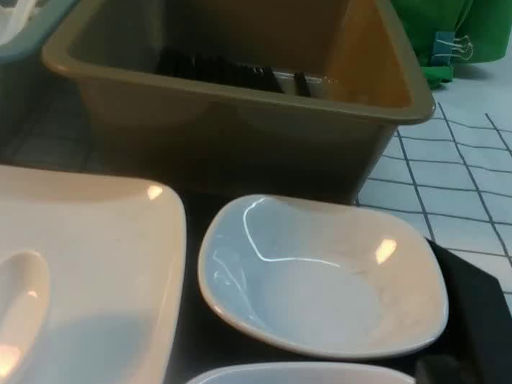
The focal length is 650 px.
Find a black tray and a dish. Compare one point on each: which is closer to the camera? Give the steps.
Black tray: pixel (480, 341), depth ~ 31.2 cm
Dish: pixel (320, 278), depth ~ 37.4 cm
Comparison: 31.2 < 37.4
Answer: black tray
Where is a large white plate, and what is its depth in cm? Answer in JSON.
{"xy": [100, 222], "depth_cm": 37.6}
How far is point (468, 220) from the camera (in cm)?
46.5
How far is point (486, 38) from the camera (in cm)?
64.9
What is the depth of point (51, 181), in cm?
39.1
